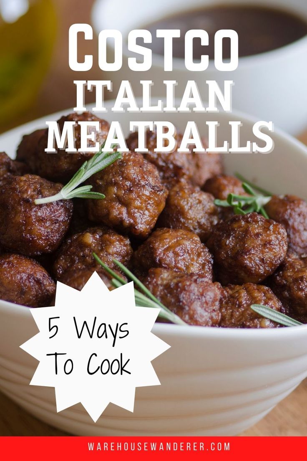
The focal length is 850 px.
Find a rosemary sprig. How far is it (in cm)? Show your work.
Position in the image: (139, 295)
Endpoints: (93, 254), (187, 324)
Span in the image = sqrt((187 - 93)^2 + (324 - 254)^2) = 117 px
Physical span ≈ 5.1 cm
Distance = focal length * physical span / span in the image = 850 * 5.1 / 117 = 37.1 cm
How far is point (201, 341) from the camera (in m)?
0.352
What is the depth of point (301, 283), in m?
0.414
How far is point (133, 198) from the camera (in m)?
0.417
